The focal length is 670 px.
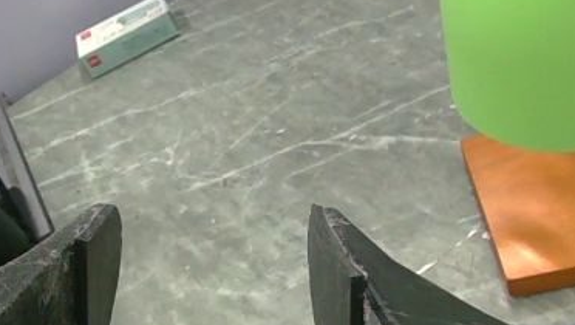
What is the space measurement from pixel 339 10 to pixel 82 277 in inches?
23.33

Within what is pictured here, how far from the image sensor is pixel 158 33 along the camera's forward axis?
734 millimetres

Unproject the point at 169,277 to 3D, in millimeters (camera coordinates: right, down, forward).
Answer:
(-90, 87, 506)

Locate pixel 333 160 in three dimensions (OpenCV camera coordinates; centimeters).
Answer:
(3.5, -0.2, 53.5)

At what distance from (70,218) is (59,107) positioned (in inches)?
7.19

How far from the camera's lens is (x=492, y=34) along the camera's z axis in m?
0.226

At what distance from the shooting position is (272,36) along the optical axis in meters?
0.681

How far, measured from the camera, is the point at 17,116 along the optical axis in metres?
0.740

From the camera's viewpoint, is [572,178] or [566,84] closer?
[566,84]

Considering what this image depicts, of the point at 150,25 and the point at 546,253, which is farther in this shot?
the point at 150,25

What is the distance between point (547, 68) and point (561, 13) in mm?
20

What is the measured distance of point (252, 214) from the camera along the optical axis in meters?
0.524

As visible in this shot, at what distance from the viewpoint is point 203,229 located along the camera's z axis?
52.8cm

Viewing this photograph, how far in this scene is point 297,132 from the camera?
57.1 centimetres

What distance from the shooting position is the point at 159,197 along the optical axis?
1.872 ft

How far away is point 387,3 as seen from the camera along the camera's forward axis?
0.655 metres

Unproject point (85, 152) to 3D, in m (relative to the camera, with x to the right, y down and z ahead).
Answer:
(-0.200, -0.010, 0.649)

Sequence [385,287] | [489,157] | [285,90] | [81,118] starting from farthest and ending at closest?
1. [81,118]
2. [285,90]
3. [489,157]
4. [385,287]

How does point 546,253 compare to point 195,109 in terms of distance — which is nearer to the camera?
point 546,253

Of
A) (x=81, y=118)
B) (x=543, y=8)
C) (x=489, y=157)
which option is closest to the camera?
(x=543, y=8)

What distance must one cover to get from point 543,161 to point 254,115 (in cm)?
25.5

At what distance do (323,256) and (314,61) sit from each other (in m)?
0.526

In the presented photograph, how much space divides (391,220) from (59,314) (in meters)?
0.393
